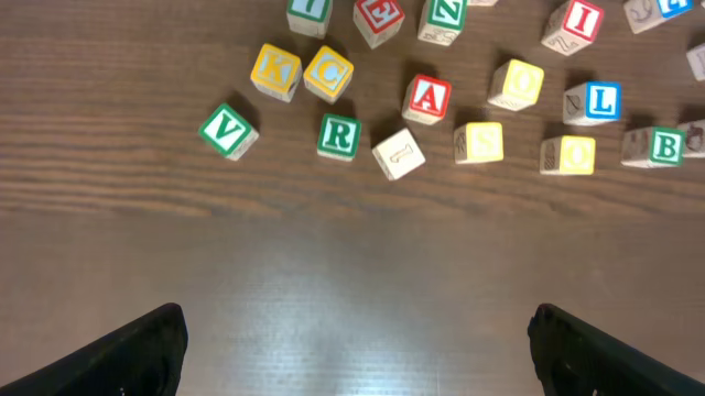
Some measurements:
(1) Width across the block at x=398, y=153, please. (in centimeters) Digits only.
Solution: 3.4
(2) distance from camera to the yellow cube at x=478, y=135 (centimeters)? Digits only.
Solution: 28.6
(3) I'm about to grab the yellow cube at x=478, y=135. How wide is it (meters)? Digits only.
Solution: 0.039
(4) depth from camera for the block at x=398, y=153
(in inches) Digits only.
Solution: 11.1
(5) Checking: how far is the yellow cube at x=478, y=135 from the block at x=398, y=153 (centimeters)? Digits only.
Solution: 6.7
